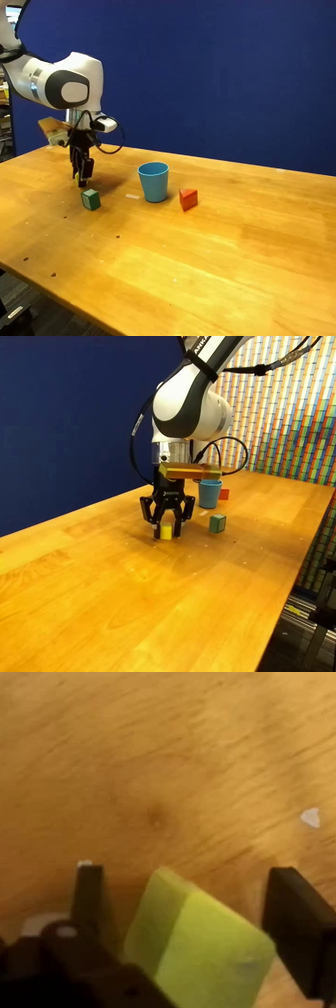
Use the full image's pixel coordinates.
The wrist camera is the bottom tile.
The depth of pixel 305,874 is 20 cm.
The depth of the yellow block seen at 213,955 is 14 cm.
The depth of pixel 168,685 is 18 cm.
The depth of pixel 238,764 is 19 cm.
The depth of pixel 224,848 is 19 cm.
